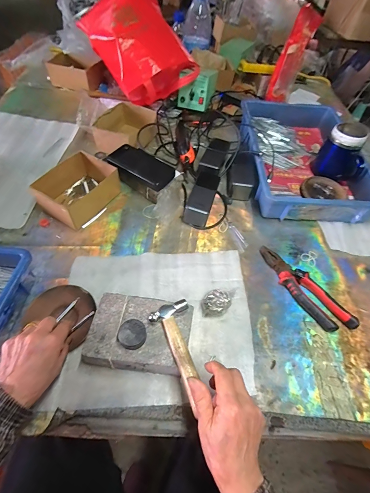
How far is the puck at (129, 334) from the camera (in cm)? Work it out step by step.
Edges: (132, 319), (132, 350)
Real size across the line of sight ≈ 4.5 cm
Apparent size = 350 − 319 = 31 px
Focal length ≈ 260 px
Distance from the camera = focal length × real size ÷ apparent size = 260 × 4.5 ÷ 31 = 37.7 cm
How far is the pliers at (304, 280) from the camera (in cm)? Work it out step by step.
Edges: (262, 246), (352, 330)
Real size across the line of sight ≈ 24.0 cm
Apparent size = √((352 − 262)² + (330 − 246)²) = 123 px
Distance from the camera = focal length × real size ÷ apparent size = 260 × 24.0 ÷ 123 = 50.7 cm
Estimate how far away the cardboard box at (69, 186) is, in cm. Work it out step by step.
Edges: (48, 214), (111, 166)
Real size across the line of sight ≈ 17.7 cm
Apparent size = √((111 − 48)² + (214 − 166)²) = 79 px
Distance from the camera = focal length × real size ÷ apparent size = 260 × 17.7 ÷ 79 = 58.3 cm
